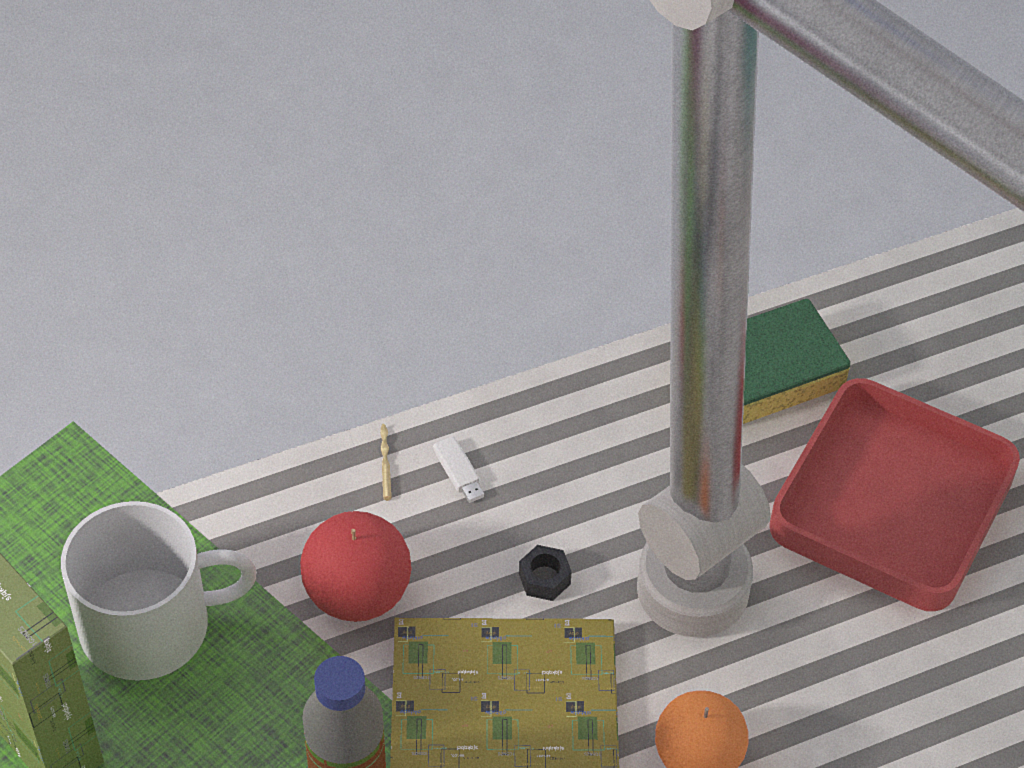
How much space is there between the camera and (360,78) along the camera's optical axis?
3149mm

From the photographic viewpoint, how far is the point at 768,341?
1.664m

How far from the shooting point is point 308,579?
59.73 inches

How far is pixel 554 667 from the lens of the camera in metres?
1.519

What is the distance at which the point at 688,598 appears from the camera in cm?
152.7

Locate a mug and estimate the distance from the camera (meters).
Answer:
[138, 576], 1.566 meters

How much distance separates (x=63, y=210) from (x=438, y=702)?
165.0 cm

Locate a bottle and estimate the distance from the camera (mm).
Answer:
(343, 719), 1360 mm

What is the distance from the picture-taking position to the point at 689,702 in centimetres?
146.0

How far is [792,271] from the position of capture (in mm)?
2957

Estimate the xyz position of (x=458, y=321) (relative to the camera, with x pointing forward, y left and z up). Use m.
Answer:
(2.898, 0.068, 0.080)

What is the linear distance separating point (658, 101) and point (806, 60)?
201.0 cm

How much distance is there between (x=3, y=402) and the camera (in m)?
2.809

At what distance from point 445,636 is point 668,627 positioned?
0.152m

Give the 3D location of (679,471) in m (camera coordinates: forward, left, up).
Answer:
(1.438, -0.106, -0.055)

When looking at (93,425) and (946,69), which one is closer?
(946,69)

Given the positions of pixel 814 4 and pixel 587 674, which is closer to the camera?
pixel 814 4

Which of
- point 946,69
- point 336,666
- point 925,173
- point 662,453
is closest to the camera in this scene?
point 946,69

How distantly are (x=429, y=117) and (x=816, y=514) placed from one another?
1.602 meters
